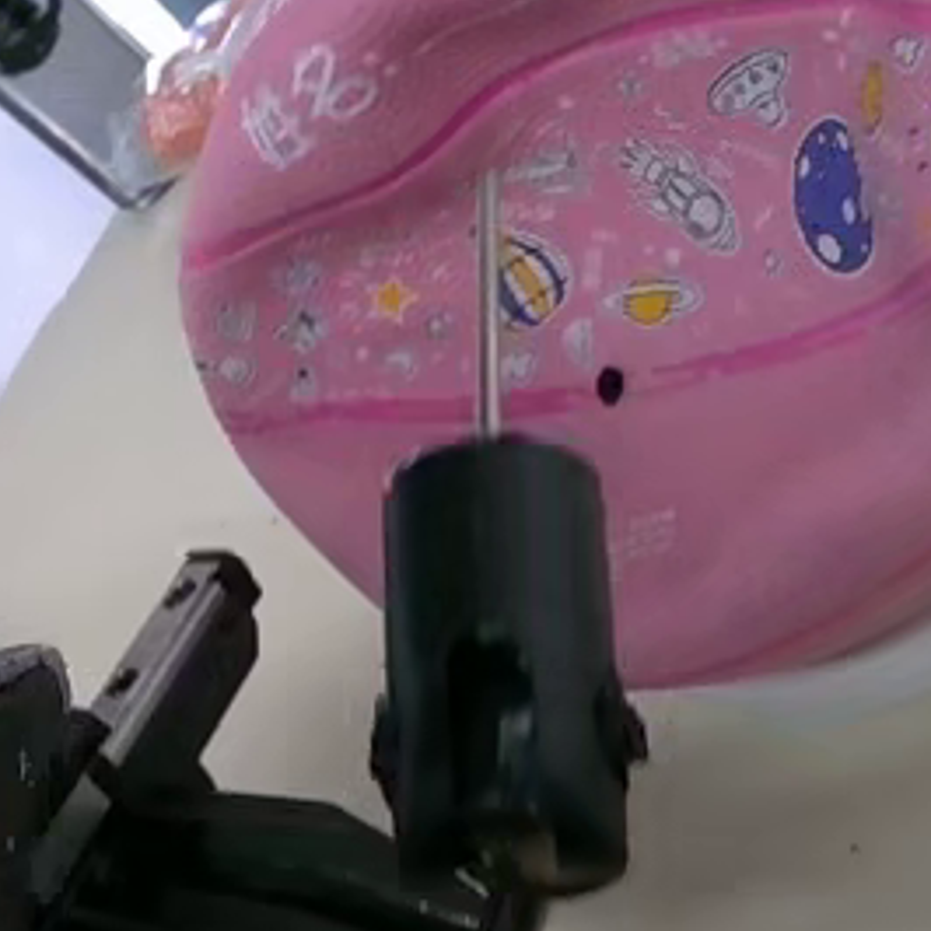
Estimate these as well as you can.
* **the black fitting major axis length:** 4 centimeters
* **width of the black fitting in scene:** 2 centimeters
